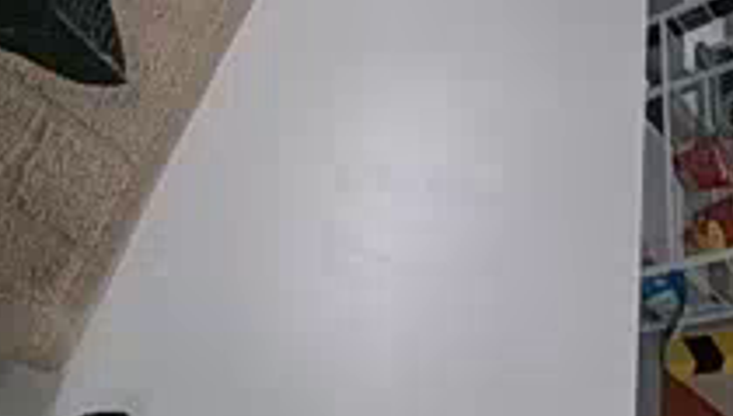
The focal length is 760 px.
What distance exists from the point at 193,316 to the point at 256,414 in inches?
1.48

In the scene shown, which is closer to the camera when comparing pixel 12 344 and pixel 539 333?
pixel 12 344

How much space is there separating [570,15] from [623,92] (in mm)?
62

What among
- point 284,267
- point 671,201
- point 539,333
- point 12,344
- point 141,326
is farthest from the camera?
point 671,201

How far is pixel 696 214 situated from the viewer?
5.293ft

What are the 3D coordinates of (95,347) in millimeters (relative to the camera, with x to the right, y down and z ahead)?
(-76, 39, 216)

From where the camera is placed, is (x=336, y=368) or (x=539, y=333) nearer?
(x=336, y=368)

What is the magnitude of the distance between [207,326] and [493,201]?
167 mm

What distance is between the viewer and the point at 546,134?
409 millimetres

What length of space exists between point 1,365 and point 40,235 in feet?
0.11

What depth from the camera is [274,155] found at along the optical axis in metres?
0.28

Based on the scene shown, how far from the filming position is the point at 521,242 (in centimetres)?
36.6

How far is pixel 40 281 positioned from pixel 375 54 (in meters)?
0.18

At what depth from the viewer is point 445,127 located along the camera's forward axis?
350mm

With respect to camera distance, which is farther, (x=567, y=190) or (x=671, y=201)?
(x=671, y=201)

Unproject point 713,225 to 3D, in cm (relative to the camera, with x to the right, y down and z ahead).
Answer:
(72.7, 3.7, 153.6)

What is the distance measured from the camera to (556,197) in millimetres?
398

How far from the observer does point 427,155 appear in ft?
1.11

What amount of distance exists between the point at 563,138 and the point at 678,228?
129.9cm

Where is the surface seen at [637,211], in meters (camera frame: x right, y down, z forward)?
(0.165, 0.002, 0.452)

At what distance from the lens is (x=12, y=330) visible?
19.7 centimetres

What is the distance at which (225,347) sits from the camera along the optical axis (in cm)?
24.3

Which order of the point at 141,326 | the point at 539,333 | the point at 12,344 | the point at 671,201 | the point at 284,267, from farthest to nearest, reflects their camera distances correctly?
the point at 671,201
the point at 539,333
the point at 284,267
the point at 141,326
the point at 12,344
